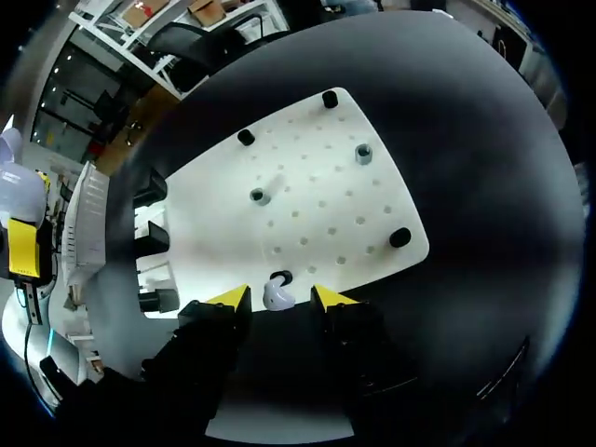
Quick one: depth of the white perforated board at (x=317, y=196)?
5.3 in
Distance from the white perforated board at (x=317, y=196) to the small pale-lilac earbud at (x=276, y=295)?
2.8 in
Tell me the distance from the viewpoint to the small pale-lilac earbud at (x=276, y=295).
3.9 in
When you look at this picture and think about how far things are from the camera, which would you say is nearer, pixel (x=312, y=223) or pixel (x=189, y=149)?
pixel (x=312, y=223)
What's farther from the viewpoint: pixel (x=223, y=244) or pixel (x=440, y=208)?
pixel (x=223, y=244)
the camera and pixel (x=400, y=153) more than 7 in apart?
nope
So how far away from us is pixel (x=277, y=287) in this picture?
4.1 in
